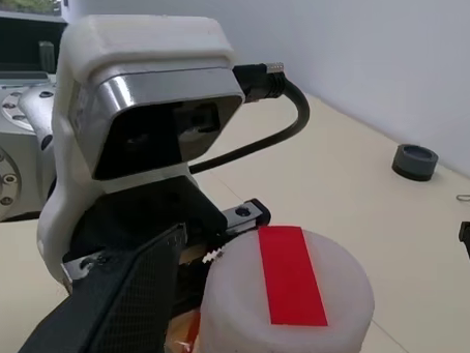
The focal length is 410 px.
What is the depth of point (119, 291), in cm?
6.8
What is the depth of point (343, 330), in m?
0.088
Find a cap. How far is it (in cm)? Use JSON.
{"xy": [286, 316], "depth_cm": 8.8}
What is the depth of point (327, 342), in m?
0.086
